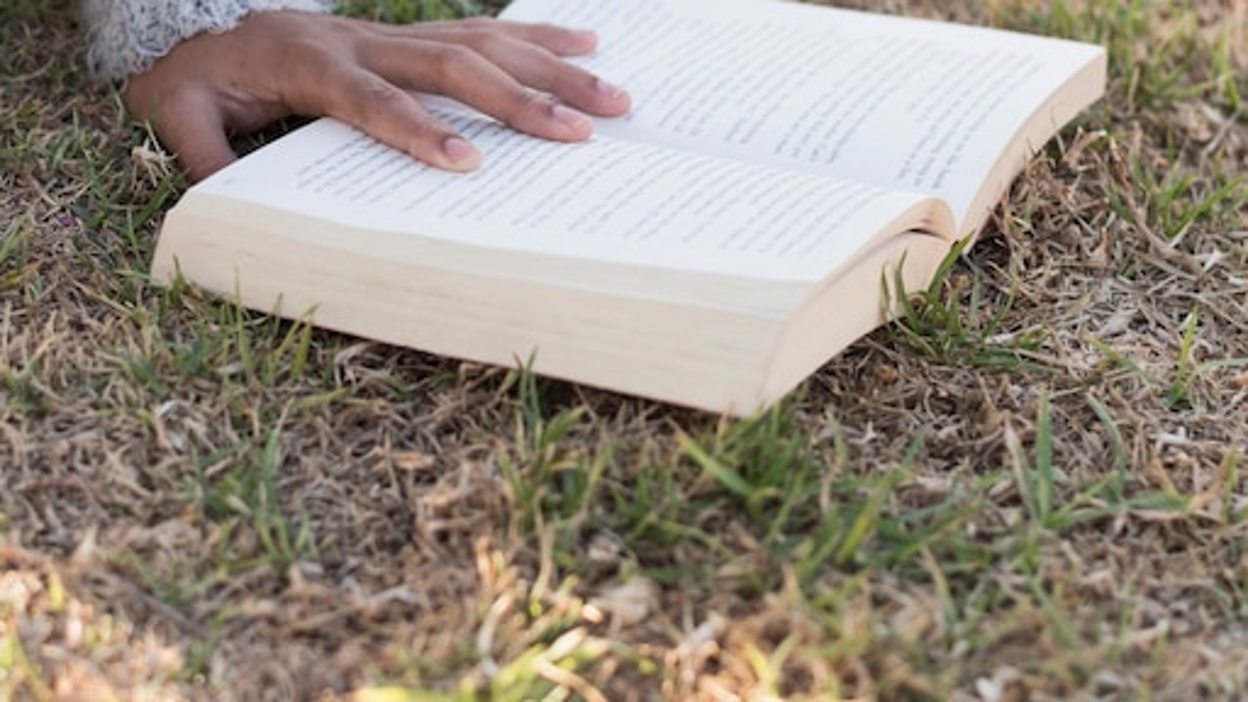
The open book @ <652, 198> closer than 2000 mm to the lens?
Yes
Please compute the straight-line distance between the spot at pixel <313, 520> and the open book @ <652, 198>. In millimetres, please. Roughly is fine. Leave out the unit.
146
Depth of the spot at pixel <313, 520> from the viewer? In millimetres, please. Roughly is fine. Leave out the unit.
876
Say the depth of the spot at pixel <946, 157>. In millimetres, please. Roughly is fine. Leave out the unit.
971
